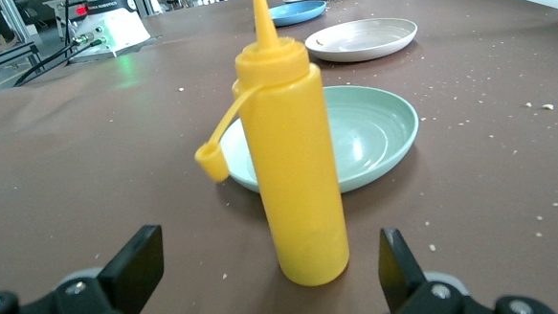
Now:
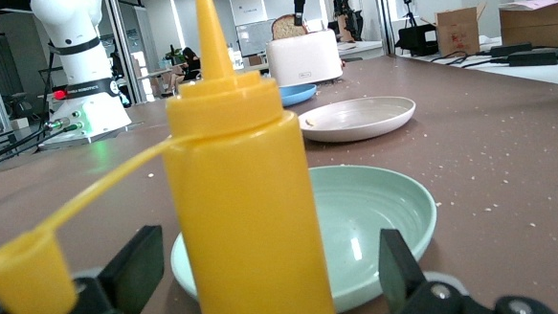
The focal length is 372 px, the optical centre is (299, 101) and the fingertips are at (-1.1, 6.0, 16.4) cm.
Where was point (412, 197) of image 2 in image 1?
[403, 114]
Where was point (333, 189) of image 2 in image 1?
[340, 105]
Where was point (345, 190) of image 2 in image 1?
[349, 106]
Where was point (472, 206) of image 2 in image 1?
[449, 121]
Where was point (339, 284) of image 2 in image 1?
[343, 174]
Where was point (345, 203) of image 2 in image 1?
[349, 116]
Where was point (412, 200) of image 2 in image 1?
[402, 116]
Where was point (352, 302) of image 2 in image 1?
[352, 185]
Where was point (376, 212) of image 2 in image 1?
[373, 124]
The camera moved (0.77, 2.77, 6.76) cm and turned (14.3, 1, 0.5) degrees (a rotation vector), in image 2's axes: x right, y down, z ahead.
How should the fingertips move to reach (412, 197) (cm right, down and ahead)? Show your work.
Same point in image 1: (403, 114)
Lens distortion: small, but the parallax is too slight for a reliable depth
Depth ~ 29.7 cm
Right of the camera = (x - centre x) * depth / focal length = (412 - 299) * 29.7 / 372 = 9.0 cm
Down from the camera = (y - centre y) * depth / focal length = (197 - 101) * 29.7 / 372 = 7.7 cm
Offset = (right, down, depth) - fingertips = (9.0, 7.7, 29.7) - (-1.1, 6.0, 16.4) = (10.1, 1.7, 13.3) cm
Would the fingertips close on that exact spot? no
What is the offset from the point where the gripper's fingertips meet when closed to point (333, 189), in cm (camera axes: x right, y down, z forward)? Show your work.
Same point in image 1: (340, 105)
Lens distortion: small, but the parallax is too slight for a reliable depth
Depth ~ 36.0 cm
Right of the camera = (x - centre x) * depth / focal length = (333 - 299) * 36.0 / 372 = 3.3 cm
Down from the camera = (y - centre y) * depth / focal length = (189 - 101) * 36.0 / 372 = 8.5 cm
Offset = (right, down, depth) - fingertips = (3.3, 8.5, 36.0) - (-1.1, 6.0, 16.4) = (4.4, 2.5, 19.6) cm
Would the fingertips close on that exact spot? no
